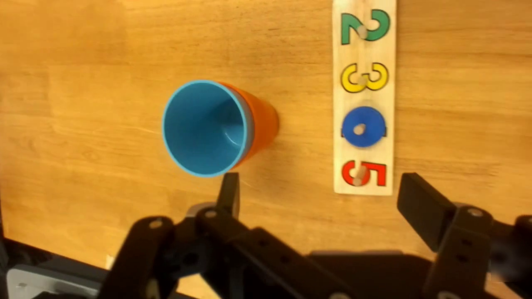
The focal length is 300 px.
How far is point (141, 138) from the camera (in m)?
0.404
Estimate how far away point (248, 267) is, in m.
0.088
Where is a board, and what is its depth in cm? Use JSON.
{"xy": [364, 18], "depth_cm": 27.2}
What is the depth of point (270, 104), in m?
0.324
